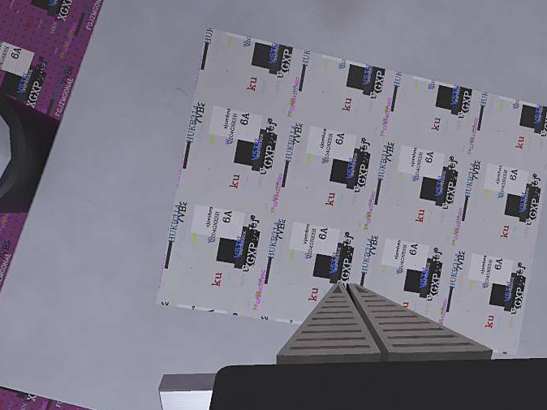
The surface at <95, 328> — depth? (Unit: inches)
9.5
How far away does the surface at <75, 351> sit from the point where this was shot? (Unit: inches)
9.5
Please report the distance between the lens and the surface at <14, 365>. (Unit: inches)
9.3
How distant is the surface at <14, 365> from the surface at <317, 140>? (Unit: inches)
10.8
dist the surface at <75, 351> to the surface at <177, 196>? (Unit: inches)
5.3
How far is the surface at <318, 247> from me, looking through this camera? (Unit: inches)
10.2
